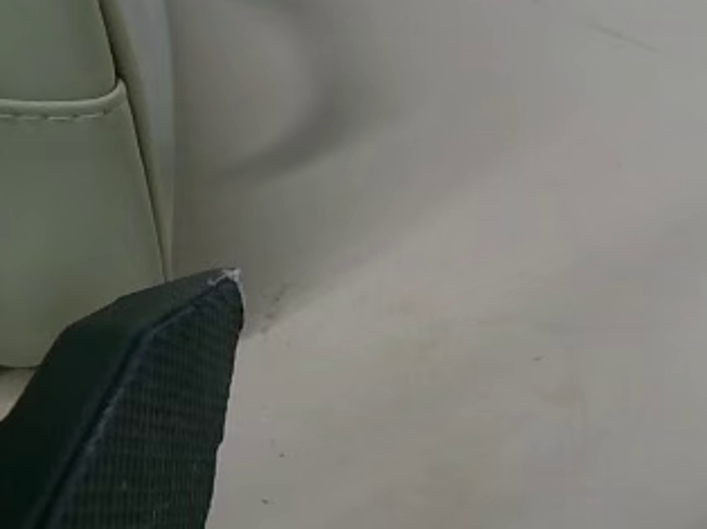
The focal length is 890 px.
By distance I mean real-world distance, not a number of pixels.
[INFO] the spot at pixel (428, 228) to the spot at pixel (93, 104) straight line: 0.103 metres.
[INFO] distance from camera to the spot at pixel (104, 52): 0.158 metres.
[INFO] depth to the spot at pixel (417, 311): 0.215 metres.
[INFO] further back: the spot at pixel (93, 104) or the spot at pixel (642, 52): The spot at pixel (642, 52).
[INFO] the spot at pixel (104, 52) to the spot at pixel (417, 311) dist: 0.095 metres.
[INFO] straight-line distance the spot at pixel (64, 86) to the spot at pixel (642, 52): 0.220 metres.
[INFO] front-most of the spot at pixel (428, 228), the spot at pixel (64, 86): The spot at pixel (64, 86).
